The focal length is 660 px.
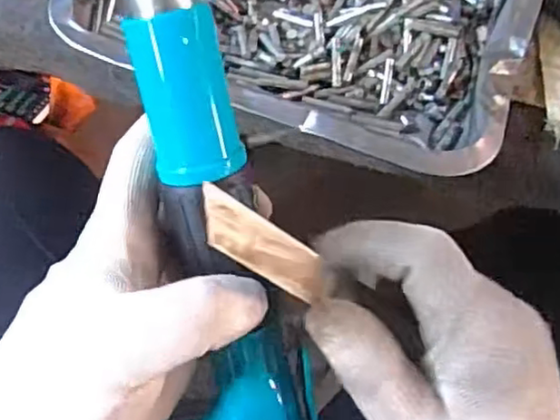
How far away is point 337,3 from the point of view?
15.62 inches

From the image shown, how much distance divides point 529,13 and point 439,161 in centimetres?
11.5

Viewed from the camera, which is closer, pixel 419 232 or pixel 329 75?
pixel 419 232

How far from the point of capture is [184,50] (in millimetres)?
214

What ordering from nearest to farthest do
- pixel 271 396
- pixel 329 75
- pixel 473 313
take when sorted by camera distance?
pixel 473 313 < pixel 271 396 < pixel 329 75

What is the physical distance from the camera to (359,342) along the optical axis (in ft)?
0.736

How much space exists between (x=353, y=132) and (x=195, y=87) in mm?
138

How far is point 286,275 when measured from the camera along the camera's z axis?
226 mm

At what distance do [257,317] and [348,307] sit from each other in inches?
1.23

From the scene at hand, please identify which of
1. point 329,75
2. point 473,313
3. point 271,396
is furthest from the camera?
point 329,75

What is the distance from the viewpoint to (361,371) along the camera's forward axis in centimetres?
22.5

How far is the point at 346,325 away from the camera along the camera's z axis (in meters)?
0.225

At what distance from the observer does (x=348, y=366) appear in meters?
0.228

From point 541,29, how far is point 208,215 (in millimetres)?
297

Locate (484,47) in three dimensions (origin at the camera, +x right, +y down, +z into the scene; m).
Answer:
(0.115, -0.093, 0.384)

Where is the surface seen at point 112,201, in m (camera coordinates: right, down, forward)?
(-0.061, -0.003, 0.234)

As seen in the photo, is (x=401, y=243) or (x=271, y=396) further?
(x=271, y=396)

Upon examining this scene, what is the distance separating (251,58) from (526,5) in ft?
0.518

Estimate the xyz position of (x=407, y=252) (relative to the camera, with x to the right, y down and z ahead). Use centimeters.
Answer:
(4.2, 1.4, 23.1)

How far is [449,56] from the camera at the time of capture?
0.382m

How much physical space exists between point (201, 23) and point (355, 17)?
189mm

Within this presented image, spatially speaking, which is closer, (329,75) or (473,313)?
(473,313)

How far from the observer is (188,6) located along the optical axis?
0.685ft
